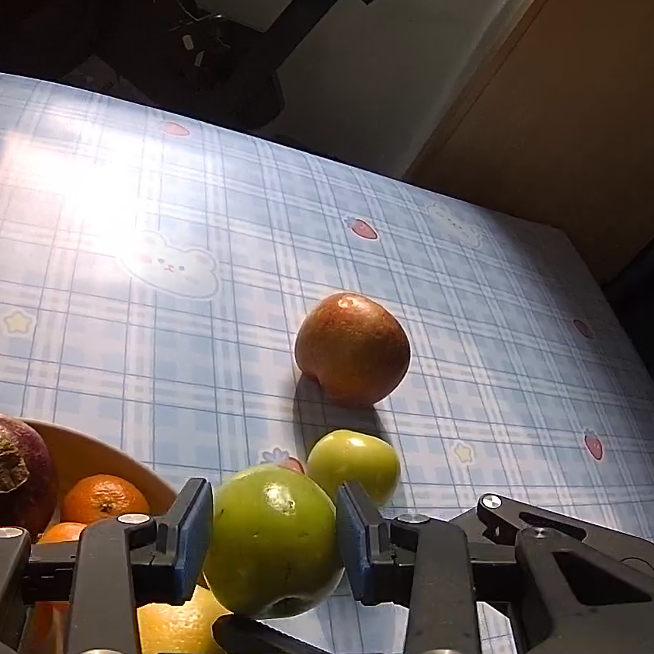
Input: Suppose the green fruit seen at x=273, y=557 and the reddish-brown fruit seen at x=350, y=343 traded spots. Would the green fruit seen at x=273, y=557 then be nearer the camera than the reddish-brown fruit seen at x=350, y=343?
Output: No
Input: Imagine walking toward the camera from a point far beyond both objects along its line of sight. Which would you reach second, the reddish-brown fruit seen at x=350, y=343 or the green fruit seen at x=273, y=557?
Output: The green fruit
